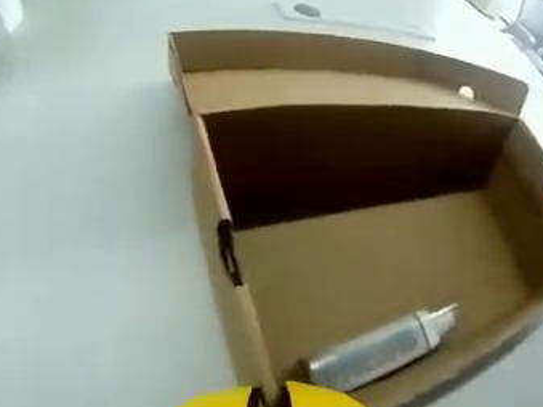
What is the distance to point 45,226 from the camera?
20.5cm

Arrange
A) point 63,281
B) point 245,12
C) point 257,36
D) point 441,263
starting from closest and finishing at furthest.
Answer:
1. point 63,281
2. point 441,263
3. point 257,36
4. point 245,12

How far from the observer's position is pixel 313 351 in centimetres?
19.3

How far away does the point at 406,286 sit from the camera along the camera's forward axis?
0.757 feet

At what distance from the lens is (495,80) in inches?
10.94

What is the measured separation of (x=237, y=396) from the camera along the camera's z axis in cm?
9.3

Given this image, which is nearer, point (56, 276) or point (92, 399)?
point (92, 399)

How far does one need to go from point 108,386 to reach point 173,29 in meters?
0.376

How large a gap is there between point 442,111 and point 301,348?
0.192 metres

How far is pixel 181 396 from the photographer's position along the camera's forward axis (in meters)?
0.167

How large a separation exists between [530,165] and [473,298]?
13.6 cm

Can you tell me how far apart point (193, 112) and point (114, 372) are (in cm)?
15.3

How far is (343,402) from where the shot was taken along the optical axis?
0.289 feet

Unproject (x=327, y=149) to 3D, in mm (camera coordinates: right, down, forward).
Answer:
(36, -35, 215)

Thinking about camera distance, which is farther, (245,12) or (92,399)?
(245,12)

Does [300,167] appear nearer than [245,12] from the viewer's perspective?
Yes

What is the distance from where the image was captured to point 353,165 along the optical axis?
0.235m

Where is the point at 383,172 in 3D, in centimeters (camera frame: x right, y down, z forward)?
(8.7, -2.5, 25.3)

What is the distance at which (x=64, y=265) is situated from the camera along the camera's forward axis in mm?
194

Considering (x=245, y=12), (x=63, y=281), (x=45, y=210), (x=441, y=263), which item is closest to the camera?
(x=63, y=281)

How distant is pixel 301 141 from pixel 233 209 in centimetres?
6.7

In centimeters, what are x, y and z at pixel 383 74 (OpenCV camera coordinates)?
(12.7, -14.9, 35.3)

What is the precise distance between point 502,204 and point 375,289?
7.02 inches
